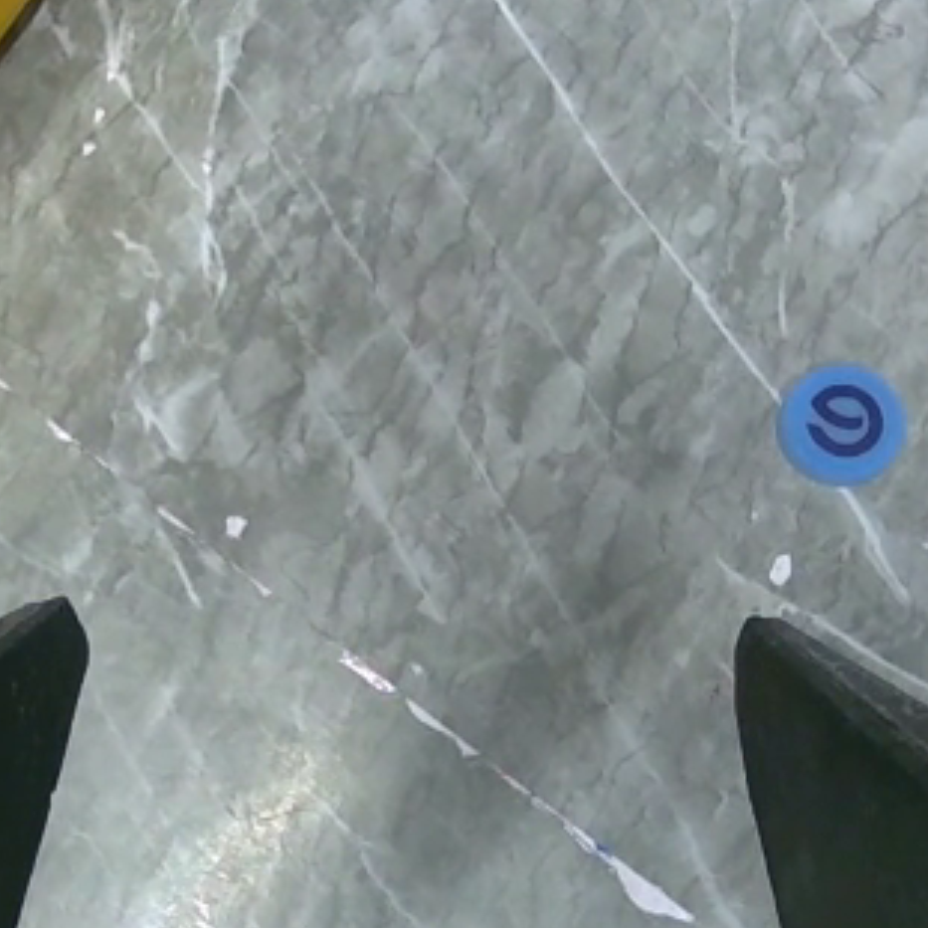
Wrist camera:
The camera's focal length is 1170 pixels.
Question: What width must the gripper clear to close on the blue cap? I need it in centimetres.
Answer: 3.3 cm

